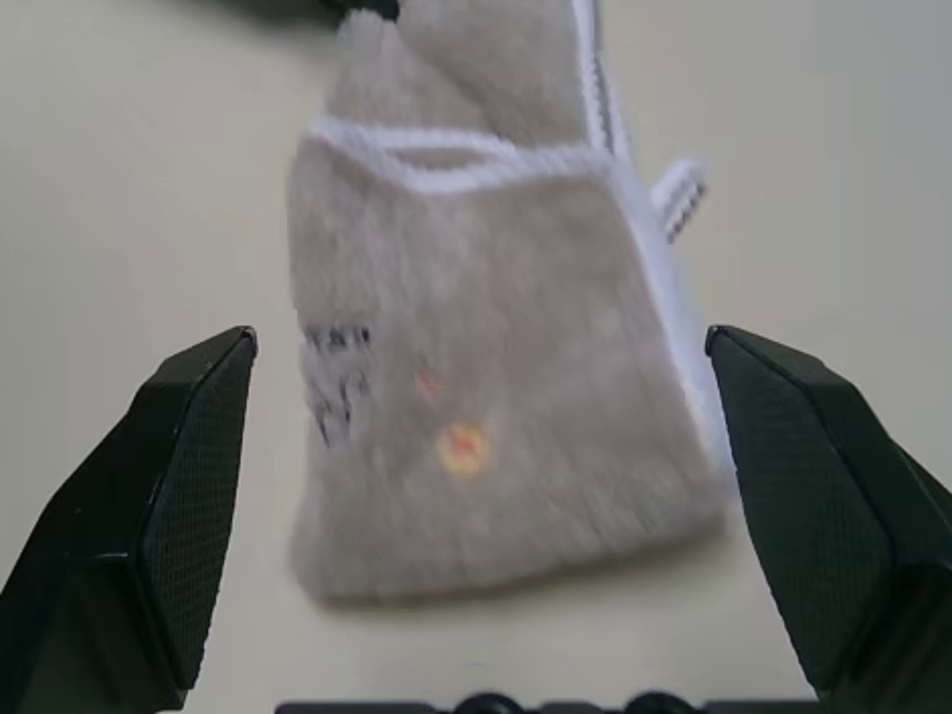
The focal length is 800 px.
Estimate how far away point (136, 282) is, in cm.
30.0
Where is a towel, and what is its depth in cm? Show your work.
Location: (518, 415)
Edges: (290, 249), (668, 247)
Size in the image = sqrt((668 - 290)^2 + (249 - 247)^2) = 378 px
True size ≈ 14.1 cm
Distance = focal length * true size / size in the image = 800 * 14.1 / 378 = 29.8 cm
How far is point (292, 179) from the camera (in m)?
0.32
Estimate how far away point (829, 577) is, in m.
0.09
